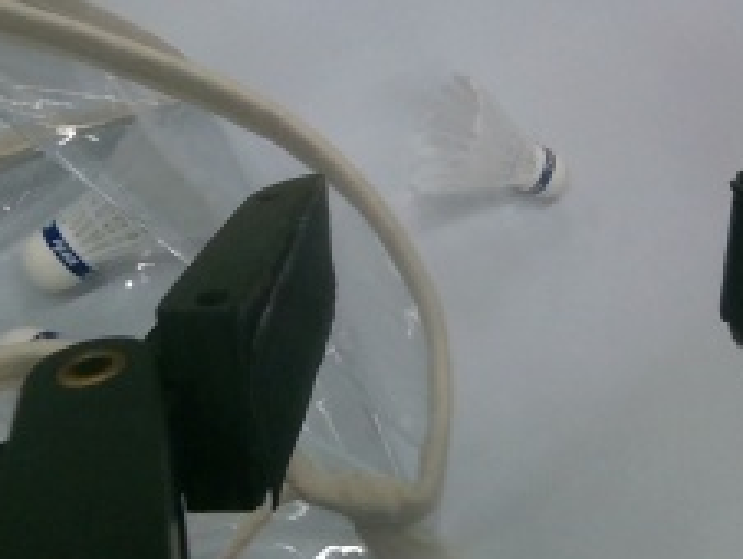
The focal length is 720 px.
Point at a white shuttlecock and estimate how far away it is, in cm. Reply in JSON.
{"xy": [90, 238], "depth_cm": 28.2}
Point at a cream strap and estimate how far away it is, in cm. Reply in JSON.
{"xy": [80, 44], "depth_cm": 14.6}
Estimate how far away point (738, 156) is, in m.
0.454
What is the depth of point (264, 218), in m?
0.087
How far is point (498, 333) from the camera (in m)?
0.351
